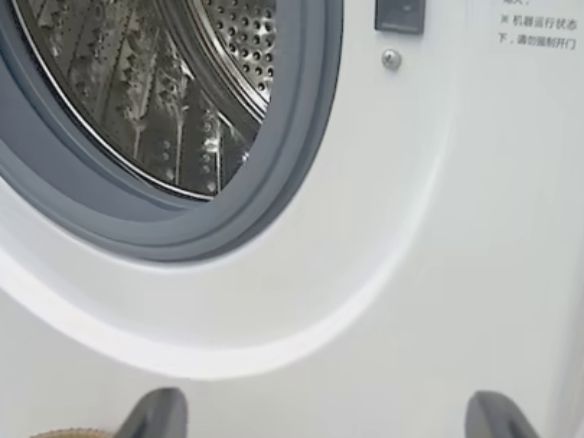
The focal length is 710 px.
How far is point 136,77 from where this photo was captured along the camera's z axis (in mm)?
581

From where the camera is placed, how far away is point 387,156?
33.1 cm

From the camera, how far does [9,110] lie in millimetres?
500

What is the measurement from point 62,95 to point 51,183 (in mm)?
86

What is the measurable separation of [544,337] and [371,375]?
100 mm

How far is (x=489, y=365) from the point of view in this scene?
1.078 feet

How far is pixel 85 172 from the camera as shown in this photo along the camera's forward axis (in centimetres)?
50.1

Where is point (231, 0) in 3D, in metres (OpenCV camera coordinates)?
(-0.052, -0.186, 0.640)

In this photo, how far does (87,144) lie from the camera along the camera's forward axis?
0.525 meters

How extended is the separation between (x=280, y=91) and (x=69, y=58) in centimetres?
27.1

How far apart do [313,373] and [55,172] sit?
229 mm

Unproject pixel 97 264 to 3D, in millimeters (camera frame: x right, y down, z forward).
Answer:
(-133, 33, 491)

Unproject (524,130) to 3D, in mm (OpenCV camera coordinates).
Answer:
(88, -33, 275)

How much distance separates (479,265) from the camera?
310 millimetres

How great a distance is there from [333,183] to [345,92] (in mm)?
47

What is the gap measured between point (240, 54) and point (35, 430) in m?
0.375

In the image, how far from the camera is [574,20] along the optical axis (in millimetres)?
250

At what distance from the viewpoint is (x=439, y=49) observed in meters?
0.295
